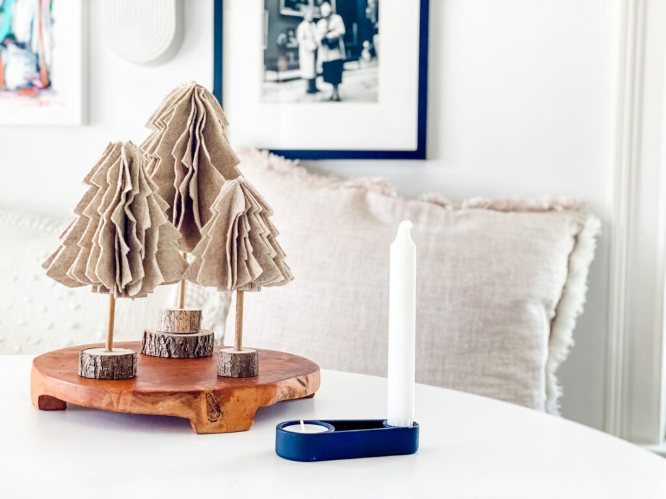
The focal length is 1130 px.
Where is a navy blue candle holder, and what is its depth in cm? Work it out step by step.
Pixel: (344, 440)
Opposite edges: (275, 442), (417, 438)
Size in pixels = √((417 − 275)² + (442 − 438)²) = 142 px
Real size ≈ 11.7 cm
Distance from the camera = focal length × real size ÷ size in pixels = 1130 × 11.7 ÷ 142 = 93.1 cm
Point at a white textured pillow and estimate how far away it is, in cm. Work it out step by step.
Pixel: (459, 283)
Opposite edges: (285, 251), (579, 312)
Size in pixels = √((579 − 285)² + (312 − 251)²) = 300 px
Real size ≈ 41.3 cm
Distance from the camera = focal length × real size ÷ size in pixels = 1130 × 41.3 ÷ 300 = 155.6 cm
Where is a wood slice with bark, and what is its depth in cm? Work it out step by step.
Pixel: (177, 344)
Opposite edges: (141, 344), (213, 344)
Size in pixels = 213 − 141 = 72 px
Real size ≈ 7.1 cm
Distance from the camera = focal length × real size ÷ size in pixels = 1130 × 7.1 ÷ 72 = 111.4 cm
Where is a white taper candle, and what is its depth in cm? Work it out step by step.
Pixel: (402, 328)
Opposite edges: (400, 425), (404, 220)
Size in pixels = √((404 − 400)² + (425 − 220)²) = 205 px
Real size ≈ 16.6 cm
Distance from the camera = focal length × real size ÷ size in pixels = 1130 × 16.6 ÷ 205 = 91.5 cm
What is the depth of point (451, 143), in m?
1.805
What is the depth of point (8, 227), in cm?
173.3
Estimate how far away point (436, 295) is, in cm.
153.9
